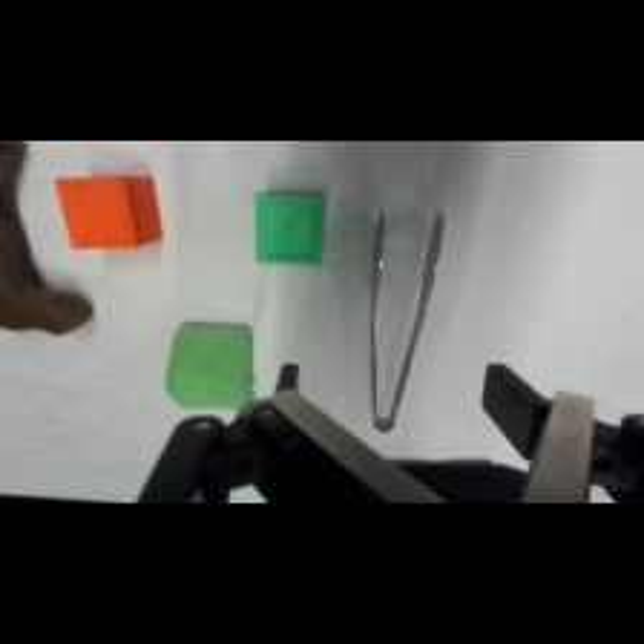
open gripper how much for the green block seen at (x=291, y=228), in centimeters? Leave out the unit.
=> 5.4
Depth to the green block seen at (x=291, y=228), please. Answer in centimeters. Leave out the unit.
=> 28.2
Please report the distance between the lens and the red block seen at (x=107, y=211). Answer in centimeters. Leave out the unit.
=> 28.0
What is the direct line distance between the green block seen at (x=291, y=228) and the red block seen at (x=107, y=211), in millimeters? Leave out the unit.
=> 148
